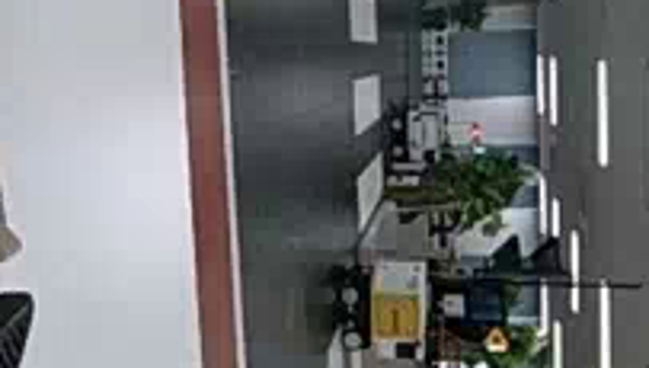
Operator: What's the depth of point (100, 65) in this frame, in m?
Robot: 0.50 m
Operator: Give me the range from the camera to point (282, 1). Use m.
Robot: 4.28 m
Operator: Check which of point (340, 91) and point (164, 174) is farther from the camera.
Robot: Point (340, 91)
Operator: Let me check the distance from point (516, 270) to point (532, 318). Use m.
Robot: 5.36 m
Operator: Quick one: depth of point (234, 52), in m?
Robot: 3.40 m
